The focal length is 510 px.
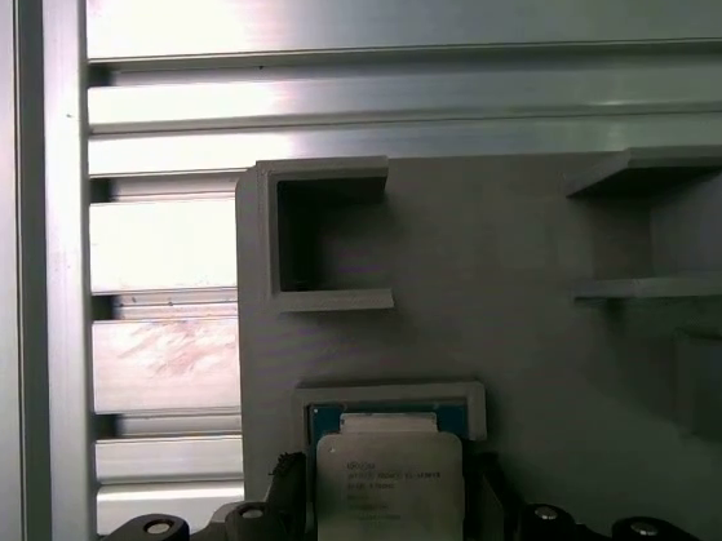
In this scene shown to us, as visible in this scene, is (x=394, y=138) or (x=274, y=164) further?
(x=394, y=138)

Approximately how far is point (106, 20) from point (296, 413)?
0.15 m

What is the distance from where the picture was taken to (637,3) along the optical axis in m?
0.18

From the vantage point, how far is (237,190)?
0.17m

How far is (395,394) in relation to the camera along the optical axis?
0.15m

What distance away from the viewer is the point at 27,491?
167mm

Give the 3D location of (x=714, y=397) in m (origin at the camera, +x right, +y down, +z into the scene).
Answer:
(0.105, 0.038, 0.151)

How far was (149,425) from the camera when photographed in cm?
17.1

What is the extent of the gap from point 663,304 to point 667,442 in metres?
0.04

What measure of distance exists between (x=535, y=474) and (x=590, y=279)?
0.07 m

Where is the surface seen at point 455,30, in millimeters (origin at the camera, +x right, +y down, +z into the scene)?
(32, -82, 175)

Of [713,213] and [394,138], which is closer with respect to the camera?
[713,213]

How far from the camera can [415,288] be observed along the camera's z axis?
16.6 cm

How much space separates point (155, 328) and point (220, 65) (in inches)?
3.66

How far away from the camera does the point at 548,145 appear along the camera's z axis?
0.574ft

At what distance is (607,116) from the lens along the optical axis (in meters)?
0.18

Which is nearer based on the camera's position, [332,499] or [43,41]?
[332,499]

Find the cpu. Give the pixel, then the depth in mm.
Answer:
(389, 496), 147 mm
